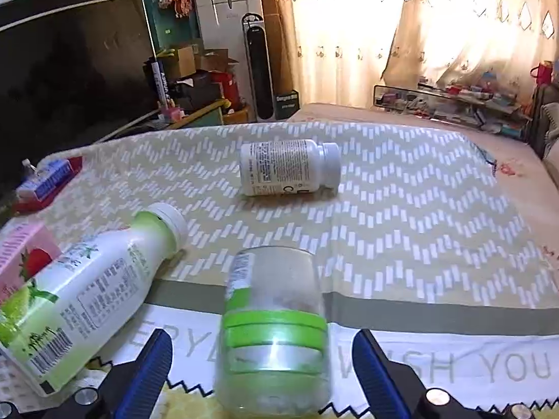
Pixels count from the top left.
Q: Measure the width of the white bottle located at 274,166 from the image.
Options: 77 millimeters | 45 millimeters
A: 45 millimeters
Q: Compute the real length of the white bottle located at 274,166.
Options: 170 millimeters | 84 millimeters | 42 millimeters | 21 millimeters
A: 84 millimeters
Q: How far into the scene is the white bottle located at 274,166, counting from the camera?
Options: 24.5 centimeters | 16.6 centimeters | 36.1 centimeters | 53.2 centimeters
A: 24.5 centimeters
